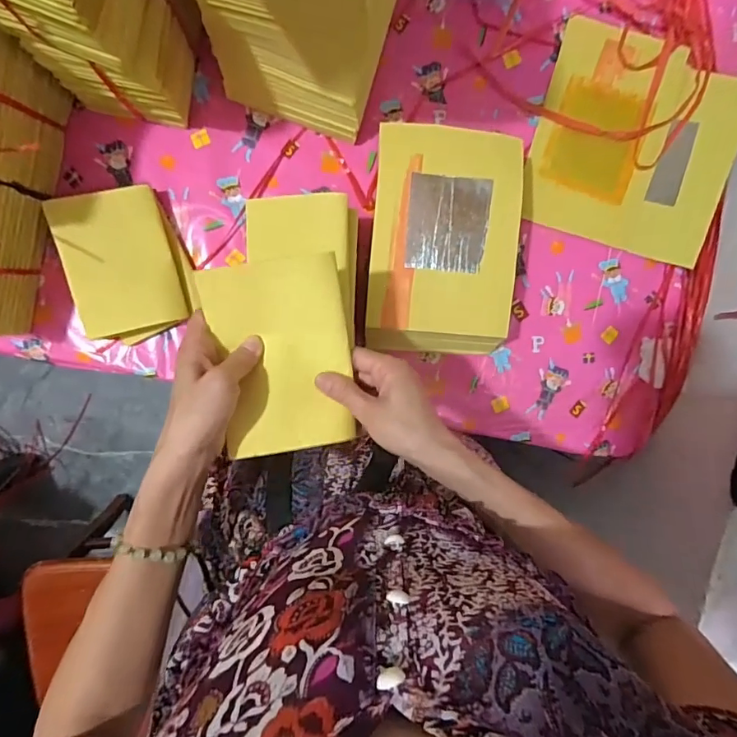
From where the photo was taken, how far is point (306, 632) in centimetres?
23.0

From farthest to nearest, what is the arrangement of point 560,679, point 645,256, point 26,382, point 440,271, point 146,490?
point 26,382 → point 645,256 → point 440,271 → point 146,490 → point 560,679

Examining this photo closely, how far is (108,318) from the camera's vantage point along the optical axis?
551 millimetres

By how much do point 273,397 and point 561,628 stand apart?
0.268 metres

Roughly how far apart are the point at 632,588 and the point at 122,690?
0.383 m

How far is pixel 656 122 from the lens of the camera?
0.604 metres

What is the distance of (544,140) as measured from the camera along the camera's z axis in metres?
0.602

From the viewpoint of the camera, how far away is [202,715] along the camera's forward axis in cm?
20.9

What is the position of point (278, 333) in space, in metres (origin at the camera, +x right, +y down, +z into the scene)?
(-0.076, -0.030, 0.406)

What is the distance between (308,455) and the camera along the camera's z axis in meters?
0.475

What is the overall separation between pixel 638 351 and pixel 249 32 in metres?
0.587

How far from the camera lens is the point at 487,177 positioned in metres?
0.520

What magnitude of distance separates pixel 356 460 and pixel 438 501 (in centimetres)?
9.6

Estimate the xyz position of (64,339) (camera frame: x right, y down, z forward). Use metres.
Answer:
(-0.376, -0.037, 0.594)

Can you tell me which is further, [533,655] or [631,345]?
[631,345]

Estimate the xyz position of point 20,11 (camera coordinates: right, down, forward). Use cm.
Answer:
(-27.0, -27.7, 37.0)

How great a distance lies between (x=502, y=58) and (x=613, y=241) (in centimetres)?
27.0

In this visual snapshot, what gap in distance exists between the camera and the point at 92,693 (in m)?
0.331

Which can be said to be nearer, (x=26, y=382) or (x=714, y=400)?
(x=714, y=400)

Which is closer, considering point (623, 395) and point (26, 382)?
point (623, 395)

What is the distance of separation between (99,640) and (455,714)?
268 mm

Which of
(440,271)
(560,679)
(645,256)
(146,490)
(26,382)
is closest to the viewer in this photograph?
(560,679)

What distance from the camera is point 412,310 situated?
0.531 metres
